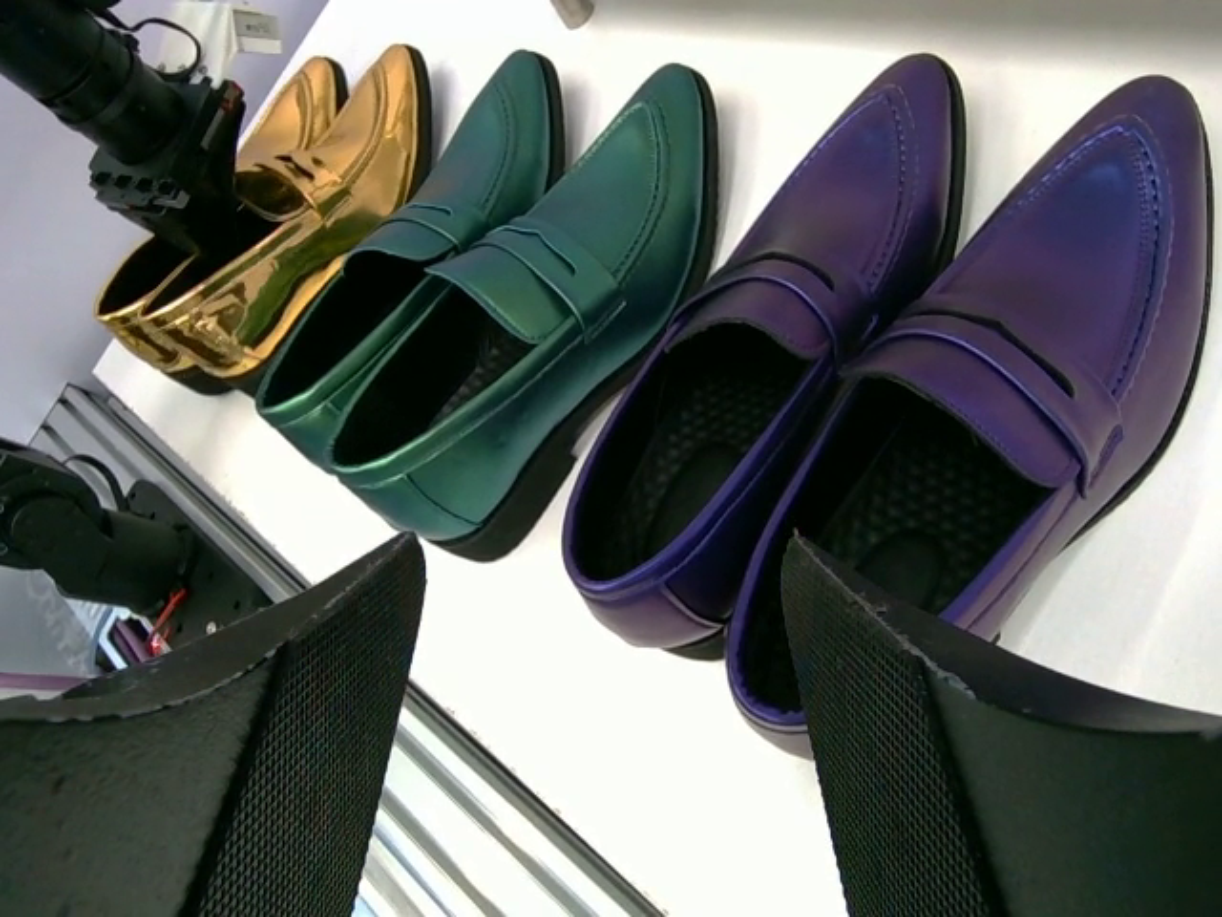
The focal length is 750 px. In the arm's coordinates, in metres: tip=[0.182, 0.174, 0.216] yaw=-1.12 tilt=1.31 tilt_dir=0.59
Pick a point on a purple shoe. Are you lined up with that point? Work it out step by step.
Purple shoe: pixel (1020, 400)
Where the gripper would land if lowered straight down: (769, 633)
Offset right in the image ~ 0.085 m
Offset up in the image ~ 0.068 m
Image right, in the arm's axes = (cos(yaw), sin(yaw)) = (cos(-1.12), sin(-1.12)) = (0.436, -0.900)
Image up, in the arm's axes = (-sin(yaw), cos(yaw)) = (0.900, 0.436)
Move = offset right * image right + offset up * image up = 0.085 * (0.436, -0.900) + 0.068 * (0.900, 0.436) = (0.098, -0.047) m
Goal = tip + move = (0.182, 0.174) + (0.098, -0.047) = (0.280, 0.127) m
Length of the move = sqrt(0.098**2 + (-0.047)**2) = 0.109 m
Lined up (within 0.02 m)? 0.109 >= 0.02, so no
